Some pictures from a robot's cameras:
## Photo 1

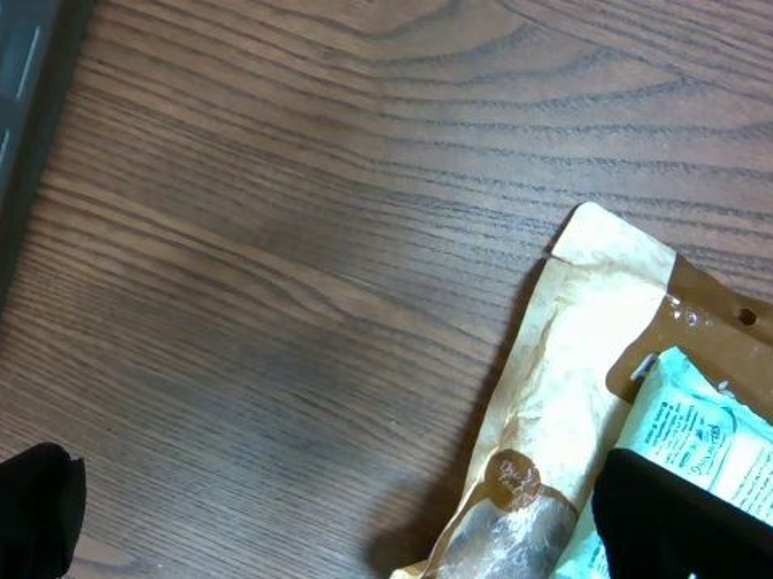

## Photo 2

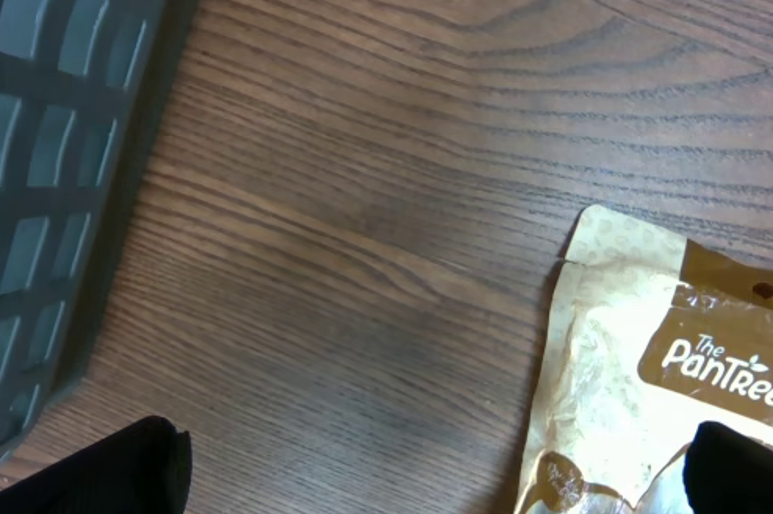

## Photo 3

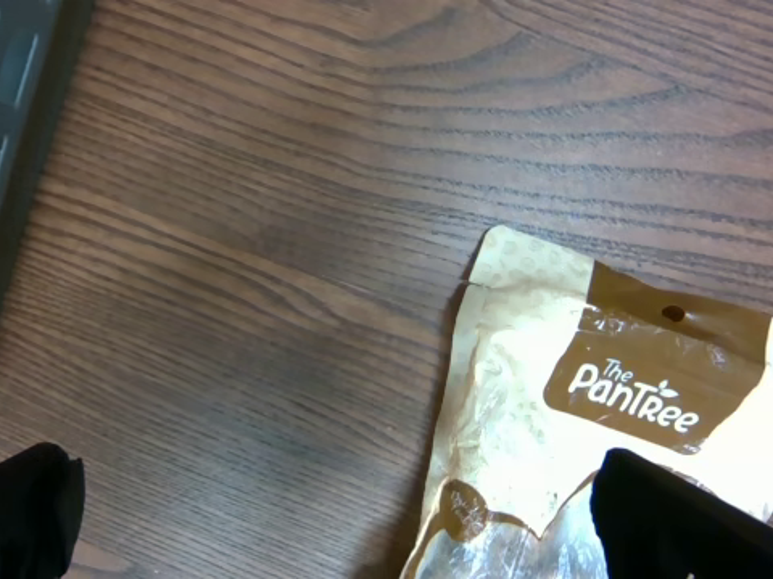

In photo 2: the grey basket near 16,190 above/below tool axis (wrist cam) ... 27mm up.
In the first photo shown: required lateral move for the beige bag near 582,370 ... Right.
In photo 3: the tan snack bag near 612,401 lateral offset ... 115mm right.
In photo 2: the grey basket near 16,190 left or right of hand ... Left.
